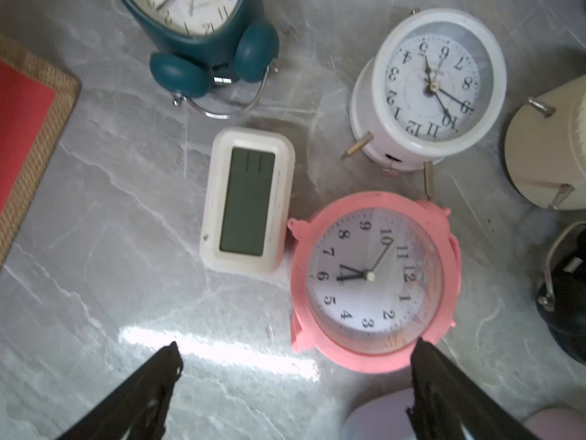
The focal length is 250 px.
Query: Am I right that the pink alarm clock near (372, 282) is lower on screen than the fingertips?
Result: no
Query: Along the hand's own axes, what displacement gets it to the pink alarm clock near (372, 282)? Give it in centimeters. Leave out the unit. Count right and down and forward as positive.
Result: (5.5, 2.2, 6.9)
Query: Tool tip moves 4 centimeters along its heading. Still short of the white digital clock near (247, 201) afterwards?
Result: yes
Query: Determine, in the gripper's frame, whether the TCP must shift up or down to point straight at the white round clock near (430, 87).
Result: up
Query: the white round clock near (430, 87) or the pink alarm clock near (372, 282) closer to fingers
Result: pink alarm clock
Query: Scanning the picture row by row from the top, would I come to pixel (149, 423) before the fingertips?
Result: no
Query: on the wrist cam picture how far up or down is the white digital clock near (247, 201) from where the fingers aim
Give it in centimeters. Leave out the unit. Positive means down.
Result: -2.6
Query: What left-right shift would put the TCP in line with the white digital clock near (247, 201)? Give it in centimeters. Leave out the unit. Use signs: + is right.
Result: -2.8
